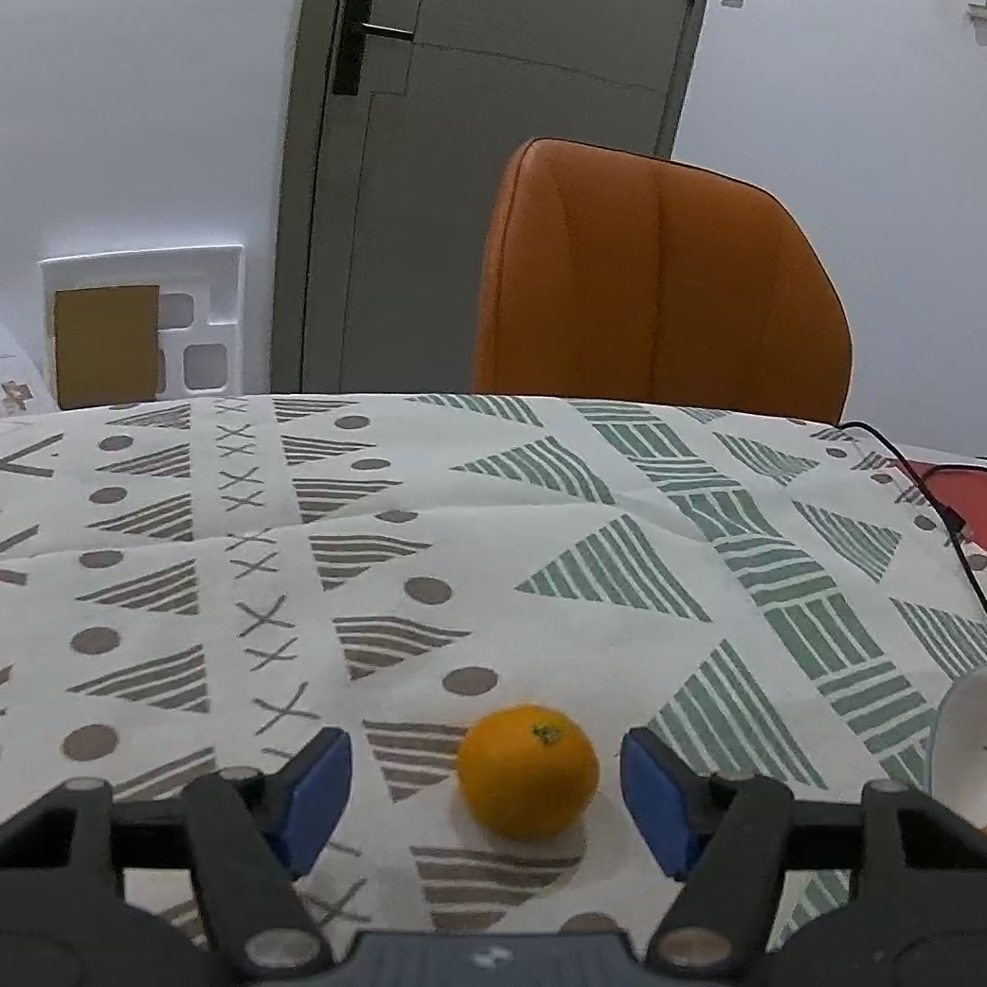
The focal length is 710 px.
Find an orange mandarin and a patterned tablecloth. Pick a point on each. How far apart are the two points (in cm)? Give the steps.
Orange mandarin: pixel (525, 782), depth ≈ 17.9 cm
Patterned tablecloth: pixel (403, 549), depth ≈ 28.1 cm
Difference in the image plane ≈ 7.8 cm
Depth difference = 28.1 - 17.9 = 10.2 cm
Straight-line distance = √(difference in the image plane² + depth difference²) = √(7.8² + 10.2²) = 12.8 cm
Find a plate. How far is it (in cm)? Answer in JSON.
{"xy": [967, 700], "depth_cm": 21.2}
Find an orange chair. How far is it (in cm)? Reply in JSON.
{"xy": [656, 281], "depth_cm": 67.6}
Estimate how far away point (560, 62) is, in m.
1.24
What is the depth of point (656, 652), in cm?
25.9
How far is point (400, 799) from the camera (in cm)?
19.0
